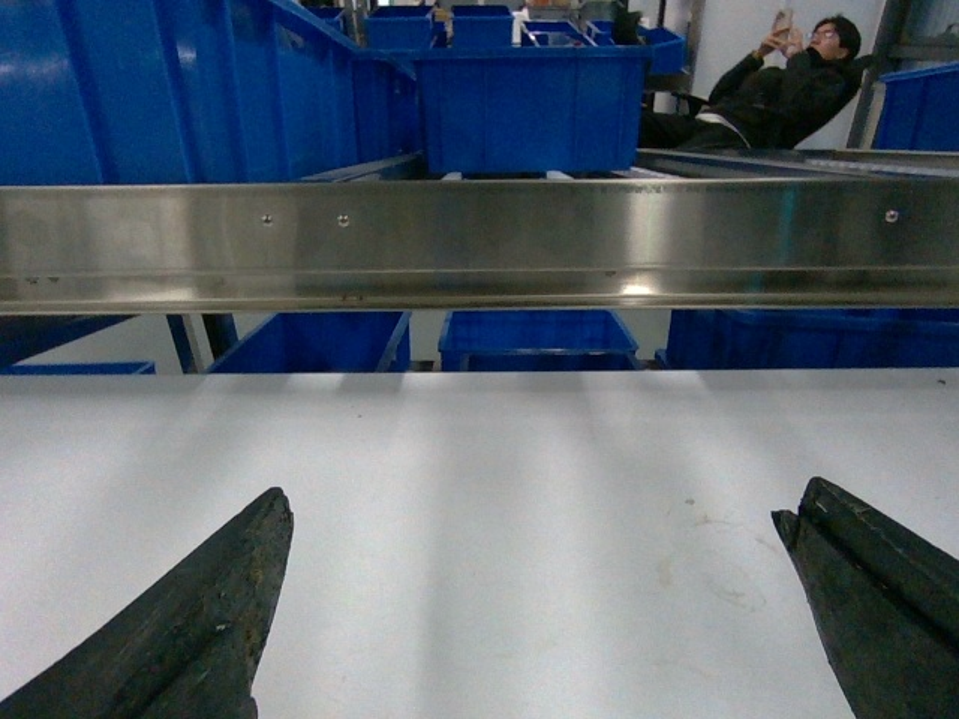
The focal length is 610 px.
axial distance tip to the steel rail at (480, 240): 373 millimetres
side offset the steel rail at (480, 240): left 15 millimetres
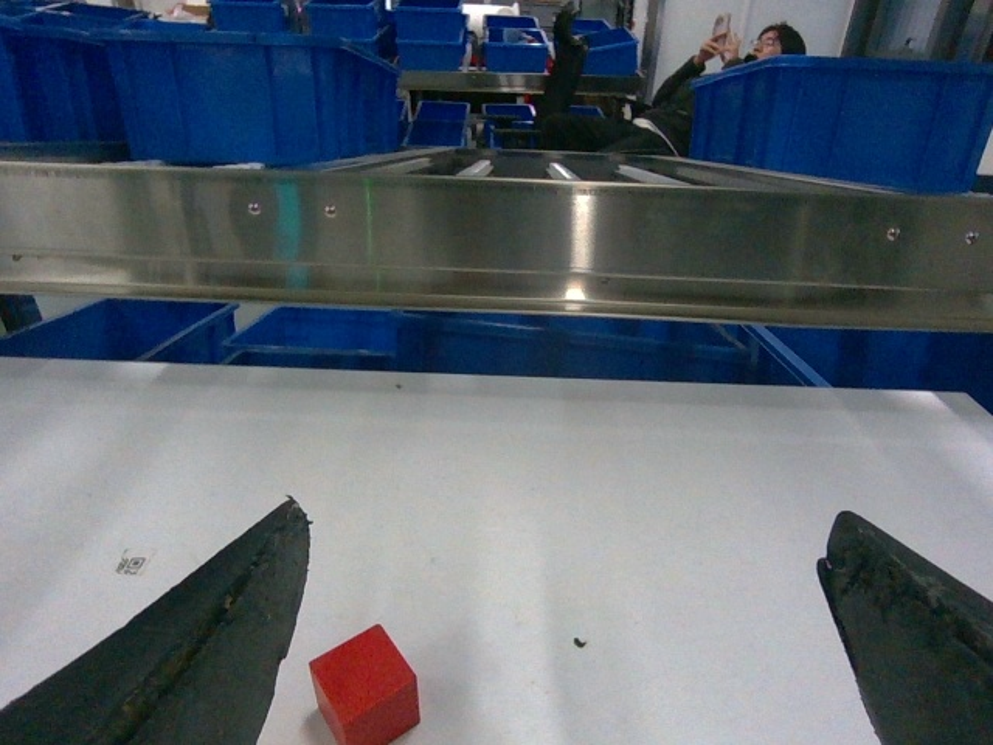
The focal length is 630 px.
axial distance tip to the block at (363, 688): 86 millimetres
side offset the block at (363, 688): left 72 millimetres
